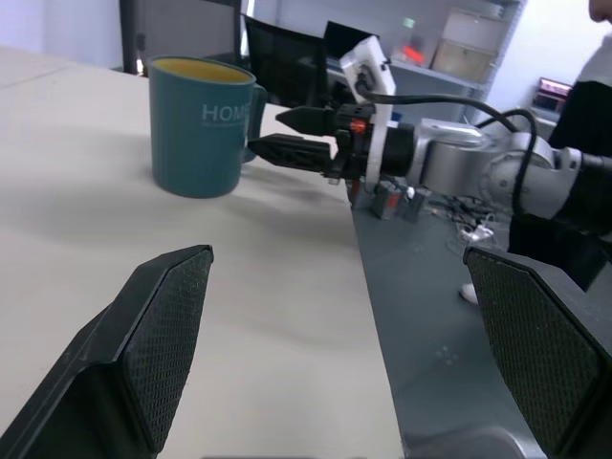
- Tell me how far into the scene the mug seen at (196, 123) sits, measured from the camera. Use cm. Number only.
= 28.1
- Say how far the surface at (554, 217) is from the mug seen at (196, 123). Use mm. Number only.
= 293
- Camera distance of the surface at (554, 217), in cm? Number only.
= 30.4
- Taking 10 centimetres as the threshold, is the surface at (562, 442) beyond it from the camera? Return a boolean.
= False
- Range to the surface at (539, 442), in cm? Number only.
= 7.1
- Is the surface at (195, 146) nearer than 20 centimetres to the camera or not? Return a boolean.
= False
